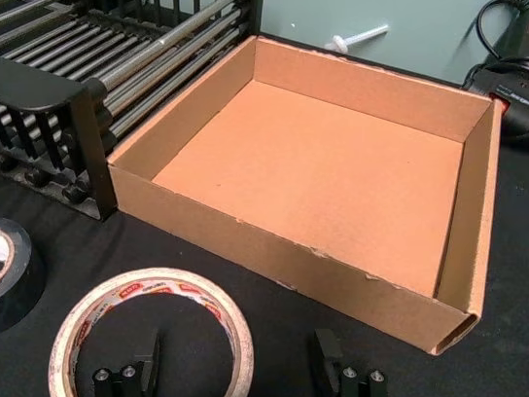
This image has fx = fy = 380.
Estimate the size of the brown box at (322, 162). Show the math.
True span ≈ 20.3 cm
Edges: (177, 96), (488, 239)
Apparent span = √((488 − 177)² + (239 − 96)²) = 342 px
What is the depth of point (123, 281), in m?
0.198
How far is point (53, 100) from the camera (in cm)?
16.9
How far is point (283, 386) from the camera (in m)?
0.176
